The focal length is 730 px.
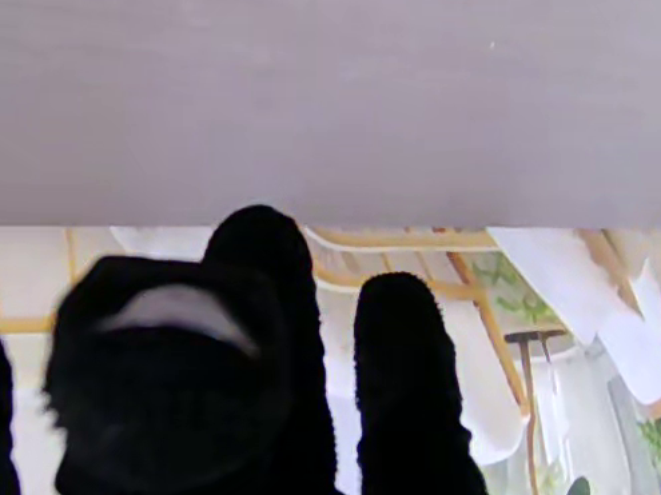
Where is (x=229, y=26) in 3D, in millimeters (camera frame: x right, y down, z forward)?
(-38, -81, 266)

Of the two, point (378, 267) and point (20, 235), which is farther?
point (378, 267)

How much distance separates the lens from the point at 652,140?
0.501m

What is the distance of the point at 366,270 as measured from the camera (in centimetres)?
61.9

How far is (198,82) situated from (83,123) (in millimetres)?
59

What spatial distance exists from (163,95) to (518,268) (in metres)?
0.514

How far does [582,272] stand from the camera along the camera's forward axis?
82.2 cm

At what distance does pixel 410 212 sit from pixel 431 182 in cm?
7.0

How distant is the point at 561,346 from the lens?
29.61 inches

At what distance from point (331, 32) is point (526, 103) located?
0.150 m

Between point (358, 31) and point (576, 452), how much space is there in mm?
561

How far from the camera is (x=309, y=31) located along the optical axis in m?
0.280

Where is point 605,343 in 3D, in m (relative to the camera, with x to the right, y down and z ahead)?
(0.279, 0.100, 0.802)

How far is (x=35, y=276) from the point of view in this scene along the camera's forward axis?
0.454m

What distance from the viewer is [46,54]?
0.259 meters

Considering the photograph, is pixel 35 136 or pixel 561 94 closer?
pixel 35 136

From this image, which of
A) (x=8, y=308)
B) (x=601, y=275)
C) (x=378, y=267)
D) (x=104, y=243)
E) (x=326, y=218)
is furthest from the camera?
(x=601, y=275)

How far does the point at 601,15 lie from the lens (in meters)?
0.315

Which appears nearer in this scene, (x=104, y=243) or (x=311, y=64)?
(x=311, y=64)

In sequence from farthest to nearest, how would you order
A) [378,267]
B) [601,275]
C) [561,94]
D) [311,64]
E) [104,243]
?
[601,275]
[378,267]
[104,243]
[561,94]
[311,64]

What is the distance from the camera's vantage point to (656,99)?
0.424 m

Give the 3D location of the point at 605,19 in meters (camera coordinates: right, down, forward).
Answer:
(0.110, -0.093, 0.319)

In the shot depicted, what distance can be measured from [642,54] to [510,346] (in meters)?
0.382
